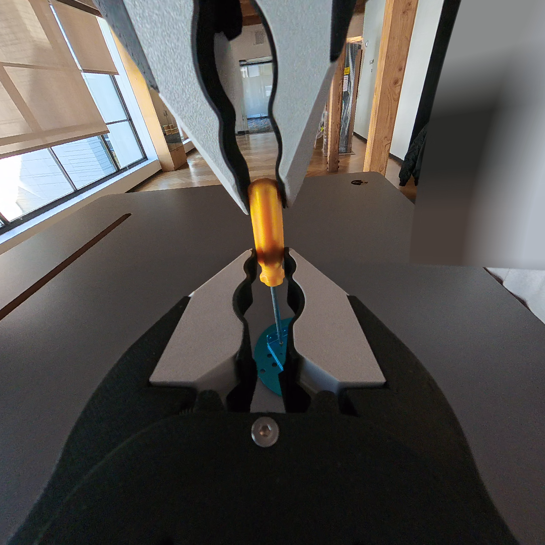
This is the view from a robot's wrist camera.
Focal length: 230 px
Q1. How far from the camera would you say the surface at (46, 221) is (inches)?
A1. 119.0 in

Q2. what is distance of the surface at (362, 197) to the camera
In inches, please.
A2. 18.0 in

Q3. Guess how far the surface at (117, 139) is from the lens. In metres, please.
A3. 4.777 m

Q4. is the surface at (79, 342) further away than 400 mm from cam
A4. no

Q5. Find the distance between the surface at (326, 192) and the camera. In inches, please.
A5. 19.5 in

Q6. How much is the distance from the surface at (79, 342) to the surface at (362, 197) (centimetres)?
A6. 49.4 cm

